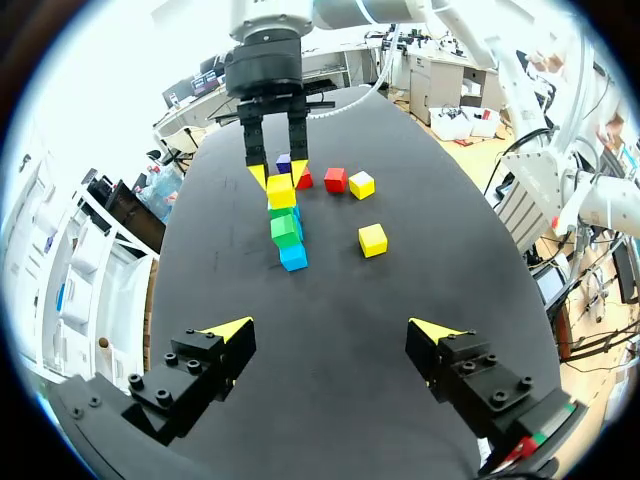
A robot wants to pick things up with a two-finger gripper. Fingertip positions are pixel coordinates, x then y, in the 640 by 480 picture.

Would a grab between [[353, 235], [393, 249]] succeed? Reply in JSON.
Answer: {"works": true}

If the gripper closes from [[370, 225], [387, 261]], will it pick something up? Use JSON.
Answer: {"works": true}

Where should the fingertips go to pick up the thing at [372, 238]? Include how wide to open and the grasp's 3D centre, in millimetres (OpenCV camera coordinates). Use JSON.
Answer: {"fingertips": [[354, 250], [390, 239]], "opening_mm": 53, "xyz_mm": [60, 0, 288]}

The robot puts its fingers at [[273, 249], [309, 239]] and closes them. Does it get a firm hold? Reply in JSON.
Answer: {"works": true}

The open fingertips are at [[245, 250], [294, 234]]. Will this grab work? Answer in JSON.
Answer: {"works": false, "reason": "finger_hits_object"}

